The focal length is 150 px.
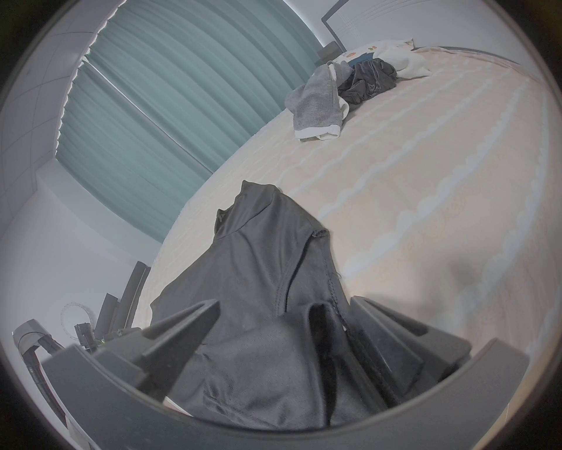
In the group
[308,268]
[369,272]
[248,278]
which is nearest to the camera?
[369,272]

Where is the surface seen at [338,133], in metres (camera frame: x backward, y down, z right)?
(-0.259, -0.179, 0.114)

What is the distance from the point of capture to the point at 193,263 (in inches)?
13.90

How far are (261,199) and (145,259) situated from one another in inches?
101.34

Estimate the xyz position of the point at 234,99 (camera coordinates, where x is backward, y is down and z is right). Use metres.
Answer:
(-1.120, -1.155, -0.426)

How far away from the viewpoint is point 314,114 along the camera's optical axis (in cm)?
28.1

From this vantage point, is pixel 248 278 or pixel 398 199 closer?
pixel 398 199

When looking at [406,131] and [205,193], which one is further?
[205,193]

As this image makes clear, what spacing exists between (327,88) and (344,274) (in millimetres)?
346

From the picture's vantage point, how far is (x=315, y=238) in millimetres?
157

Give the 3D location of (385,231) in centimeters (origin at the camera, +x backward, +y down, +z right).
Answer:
(-11.8, 0.5, 9.2)

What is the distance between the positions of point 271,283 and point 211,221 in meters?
0.364

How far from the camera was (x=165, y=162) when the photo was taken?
1.372 meters

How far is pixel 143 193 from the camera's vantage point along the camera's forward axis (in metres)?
1.549

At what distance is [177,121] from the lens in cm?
113.6

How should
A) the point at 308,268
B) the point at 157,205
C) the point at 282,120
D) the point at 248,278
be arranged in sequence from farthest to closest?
the point at 157,205 → the point at 282,120 → the point at 248,278 → the point at 308,268

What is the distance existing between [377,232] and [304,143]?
297 millimetres

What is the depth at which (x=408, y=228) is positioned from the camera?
10.4 cm

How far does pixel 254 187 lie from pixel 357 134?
240 mm

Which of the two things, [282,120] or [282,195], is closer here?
[282,195]

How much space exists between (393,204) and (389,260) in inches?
2.23

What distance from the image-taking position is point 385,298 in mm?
90

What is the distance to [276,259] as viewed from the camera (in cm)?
18.1
